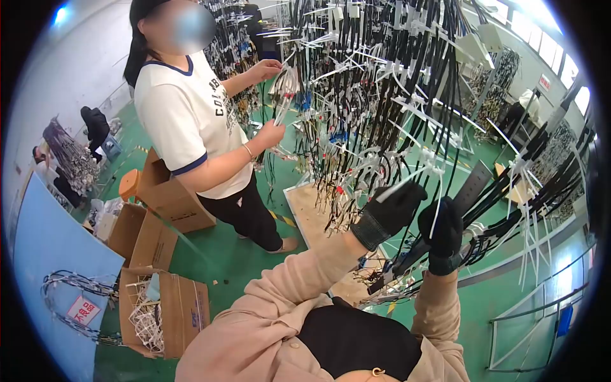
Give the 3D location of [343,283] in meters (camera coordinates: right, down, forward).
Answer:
(0.266, 0.630, 1.195)

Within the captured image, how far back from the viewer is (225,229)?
1590 mm

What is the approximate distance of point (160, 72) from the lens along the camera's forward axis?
1.021ft

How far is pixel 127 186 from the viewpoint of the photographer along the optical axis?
134.2 centimetres

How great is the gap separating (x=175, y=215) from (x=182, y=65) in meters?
1.243

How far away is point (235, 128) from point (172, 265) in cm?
132.6

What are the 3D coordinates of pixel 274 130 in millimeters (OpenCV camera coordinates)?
(-98, -194, 620)

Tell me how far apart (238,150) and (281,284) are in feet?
1.243

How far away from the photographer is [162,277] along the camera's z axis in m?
0.781

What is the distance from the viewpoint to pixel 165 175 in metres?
1.183

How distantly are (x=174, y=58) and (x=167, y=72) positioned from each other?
0.339 ft

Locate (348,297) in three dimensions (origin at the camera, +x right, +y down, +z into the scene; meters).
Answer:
(0.291, 0.716, 1.133)

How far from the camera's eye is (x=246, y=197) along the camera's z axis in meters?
0.733

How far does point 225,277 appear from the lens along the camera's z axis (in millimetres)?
1359

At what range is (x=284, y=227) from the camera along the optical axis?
5.186ft

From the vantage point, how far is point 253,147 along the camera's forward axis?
0.564m
